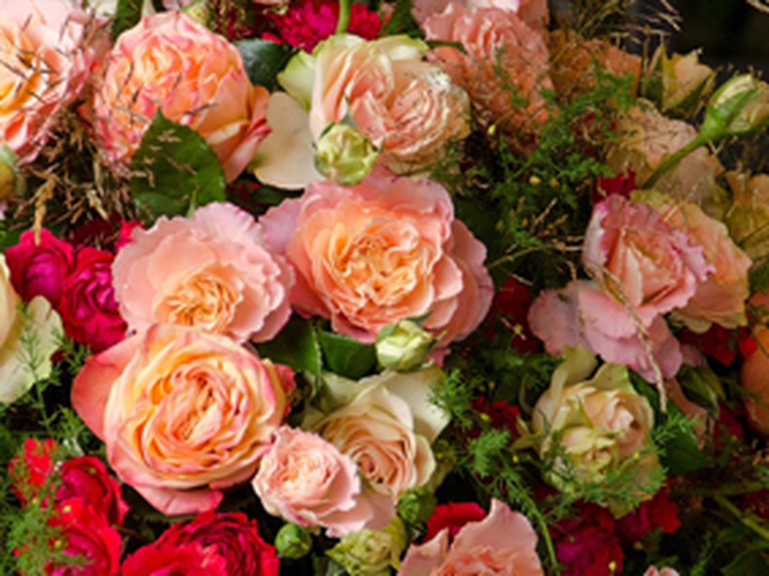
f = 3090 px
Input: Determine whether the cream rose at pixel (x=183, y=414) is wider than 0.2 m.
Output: nope
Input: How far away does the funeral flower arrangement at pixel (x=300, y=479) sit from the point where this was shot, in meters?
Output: Depth: 1.176 m.
